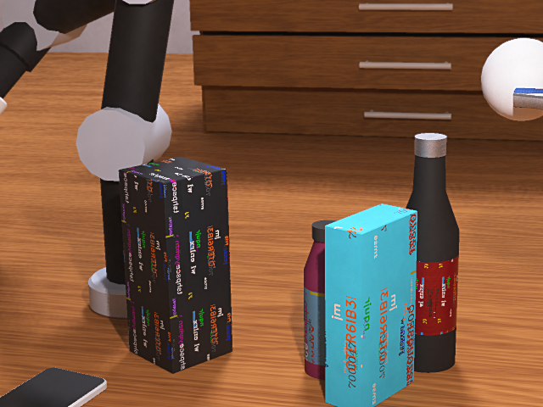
Q1. distance camera the box at [176, 262]
A1. 99.4cm

Q2. distance from camera to the ball at [512, 75]?
A2. 80.9cm

Q3. When you look at this photo, can you tell me which of the two, the spot at pixel [125, 244] or the spot at pixel [530, 275], is positioned farther away from the camera that took it?
A3. The spot at pixel [530, 275]

Q4. Please tell me the depth of the bottle at [434, 258] as seen from the camera.
A4. 97.9cm

Q5. Work out how much farther the spot at pixel [299, 58] lies from the camera than the spot at pixel [289, 285] does.
A5. 68.7cm

Q6. Camera distance of the spot at pixel [400, 236]?
A6. 92.9cm

Q7. What is the direct line distance between the box at [176, 262] and the bottle at [434, 258]?
A7. 24.7cm

Q8. How far is the spot at pixel [414, 178] from where the picture was taken?
A8. 98.5cm

